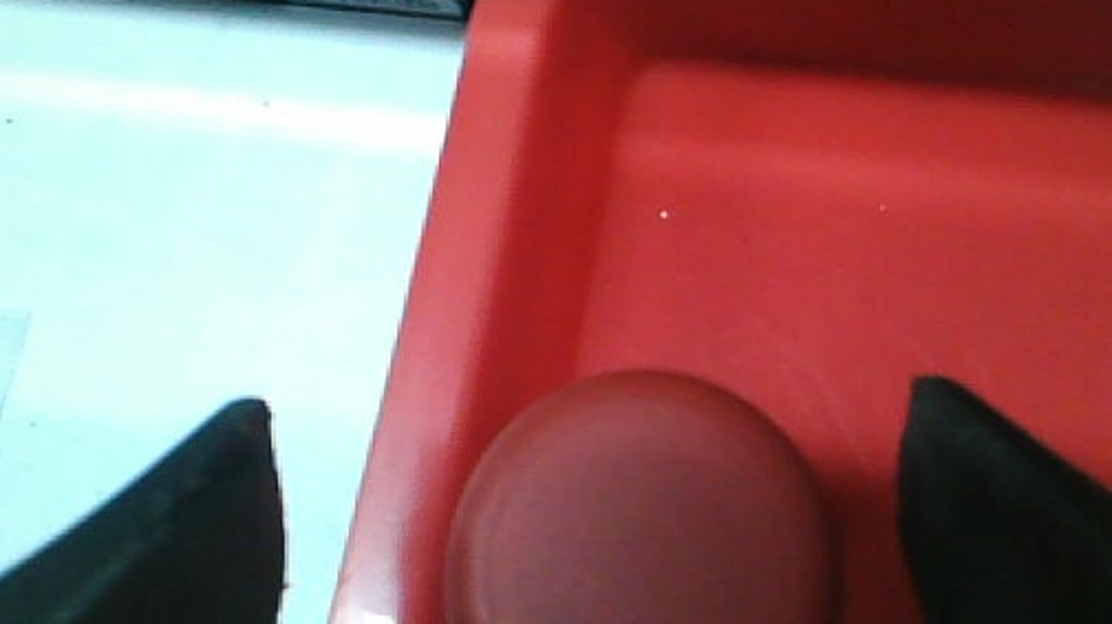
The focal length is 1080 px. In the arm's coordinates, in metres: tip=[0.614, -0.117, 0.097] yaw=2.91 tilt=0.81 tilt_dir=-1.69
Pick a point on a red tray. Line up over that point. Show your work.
Red tray: at (797, 173)
Where the gripper would land: (610, 473)
Offset right in the image ≈ 0.028 m
Offset up in the image ≈ 0.063 m
Image right, in the arm's axes = (cos(yaw), sin(yaw)) = (cos(2.91), sin(2.91)) = (-0.973, 0.230)
Image up, in the arm's axes = (-sin(yaw), cos(yaw)) = (-0.230, -0.973)
Move = offset right * image right + offset up * image up = 0.028 * (-0.973, 0.230) + 0.063 * (-0.230, -0.973) = (-0.042, -0.055) m
Target = tip + move = (0.614, -0.117) + (-0.042, -0.055) = (0.572, -0.172) m
Length of the move = sqrt((-0.042)^2 + (-0.055)^2) = 0.069 m
Lined up to begin with (within 0.02 m)? 0.069 >= 0.02, so no
